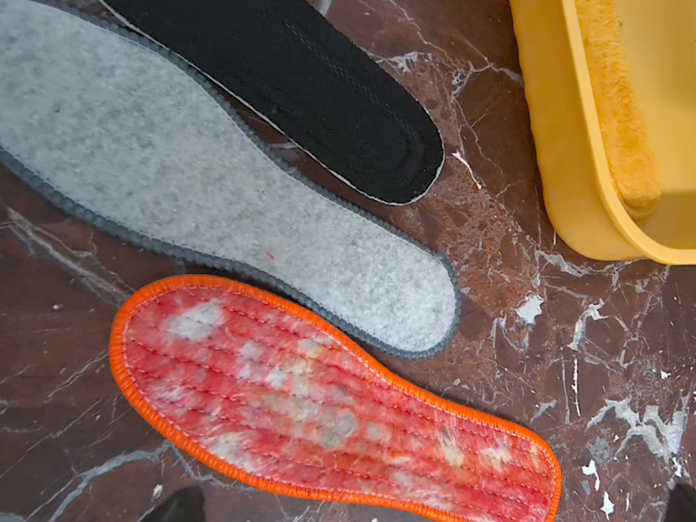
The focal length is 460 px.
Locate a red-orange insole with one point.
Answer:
(333, 411)

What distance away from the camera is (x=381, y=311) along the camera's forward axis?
242 mm

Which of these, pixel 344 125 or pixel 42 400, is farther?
pixel 344 125

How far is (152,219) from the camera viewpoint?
225 millimetres

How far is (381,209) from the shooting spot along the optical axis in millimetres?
258

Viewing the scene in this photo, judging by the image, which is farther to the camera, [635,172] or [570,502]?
[635,172]

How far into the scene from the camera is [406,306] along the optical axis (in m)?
0.25

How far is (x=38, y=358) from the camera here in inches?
8.43

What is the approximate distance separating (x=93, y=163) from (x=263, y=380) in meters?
0.12

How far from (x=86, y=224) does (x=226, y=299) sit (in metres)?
0.07

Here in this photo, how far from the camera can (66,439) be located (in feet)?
0.69

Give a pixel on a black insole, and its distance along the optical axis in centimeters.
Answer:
[226,16], 24.6 centimeters

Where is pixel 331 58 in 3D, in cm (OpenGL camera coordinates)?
(-0.7, 10.4, -25.6)

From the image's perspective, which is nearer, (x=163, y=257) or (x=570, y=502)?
(x=163, y=257)

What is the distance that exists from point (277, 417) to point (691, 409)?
0.28 meters

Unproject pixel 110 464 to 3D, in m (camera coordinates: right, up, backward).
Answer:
(-0.095, -0.078, -0.213)

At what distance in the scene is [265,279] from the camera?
23.0 cm

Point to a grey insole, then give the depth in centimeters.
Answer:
(183, 172), 23.0 centimeters

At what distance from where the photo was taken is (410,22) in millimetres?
282

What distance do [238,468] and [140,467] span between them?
3.9cm
